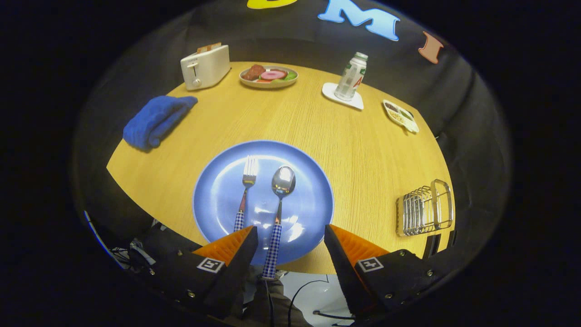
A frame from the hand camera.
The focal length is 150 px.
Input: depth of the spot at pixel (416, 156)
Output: 32.9 centimeters
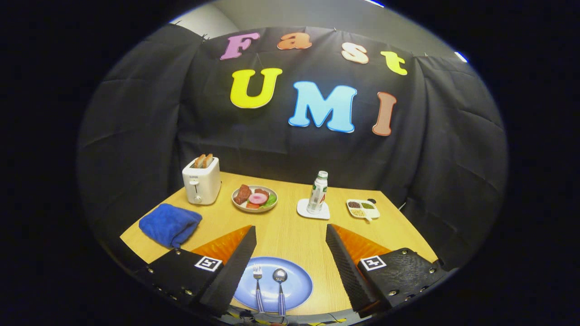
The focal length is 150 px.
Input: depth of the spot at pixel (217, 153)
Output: 78.2 centimeters
